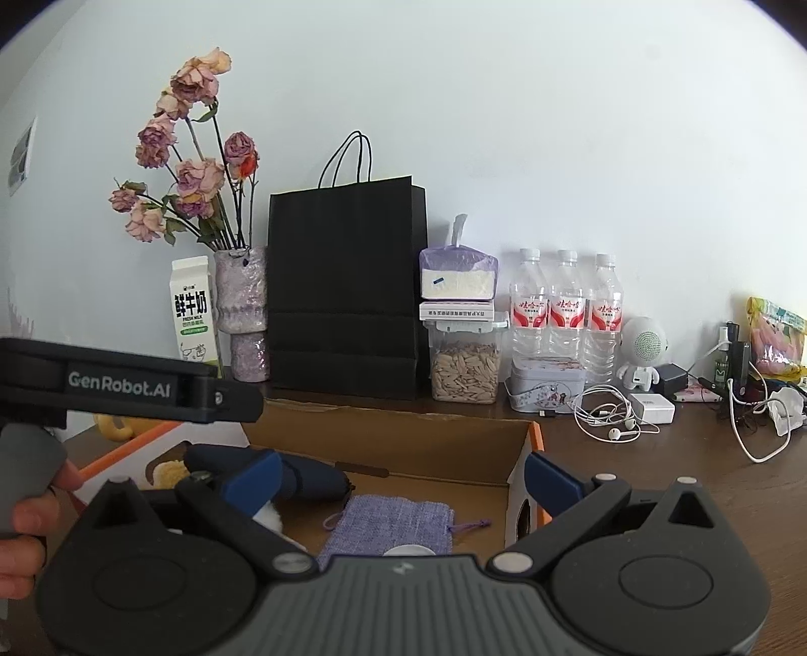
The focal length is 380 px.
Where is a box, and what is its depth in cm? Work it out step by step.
Pixel: (463, 349)
Edge pixels: (430, 365), (500, 357)
Span in the image = √((500 - 430)² + (365 - 357)²) = 70 px
True span ≈ 10.2 cm
Depth = focal length · true span / span in the image = 380 · 10.2 / 70 = 55.4 cm
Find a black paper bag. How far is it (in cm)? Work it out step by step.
Pixel: (343, 276)
Edge pixels: (346, 185), (348, 394)
Span in the image = √((348 - 346)² + (394 - 185)²) = 209 px
True span ≈ 32.6 cm
Depth = focal length · true span / span in the image = 380 · 32.6 / 209 = 59.3 cm
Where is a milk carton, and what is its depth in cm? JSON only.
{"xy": [191, 299], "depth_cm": 56.9}
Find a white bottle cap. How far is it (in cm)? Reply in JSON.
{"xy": [528, 254], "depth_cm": 54.9}
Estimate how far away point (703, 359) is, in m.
0.527
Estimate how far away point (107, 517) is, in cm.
6.0
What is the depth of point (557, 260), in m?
0.549
